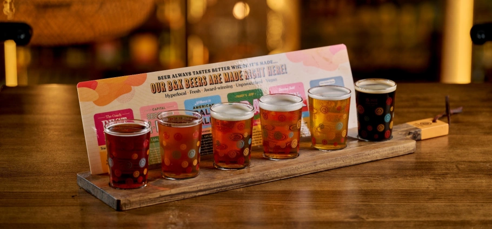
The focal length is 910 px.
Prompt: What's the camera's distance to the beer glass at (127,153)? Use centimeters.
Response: 112.2 cm

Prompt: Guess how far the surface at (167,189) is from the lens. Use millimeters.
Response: 1131 mm

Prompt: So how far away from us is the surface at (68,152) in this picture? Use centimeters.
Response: 132.9 cm

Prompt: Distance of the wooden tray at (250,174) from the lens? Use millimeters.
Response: 1193 mm

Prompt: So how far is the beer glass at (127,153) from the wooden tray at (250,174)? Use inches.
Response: 6.6 in

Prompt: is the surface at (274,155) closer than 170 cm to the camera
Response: yes

